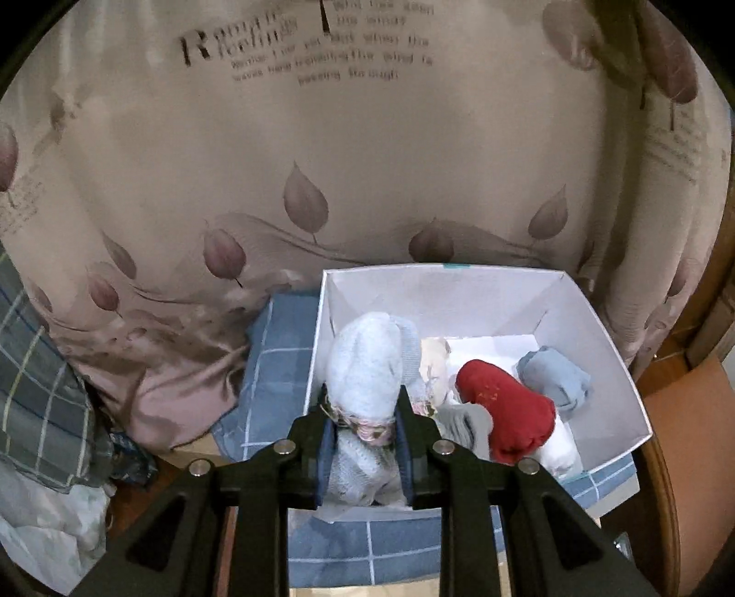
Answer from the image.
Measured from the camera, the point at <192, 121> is 19.0 cm away.
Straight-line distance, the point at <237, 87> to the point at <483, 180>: 25.6 cm.
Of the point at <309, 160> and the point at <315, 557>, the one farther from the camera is the point at <309, 160>.
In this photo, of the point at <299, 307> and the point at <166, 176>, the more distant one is the point at <299, 307>.
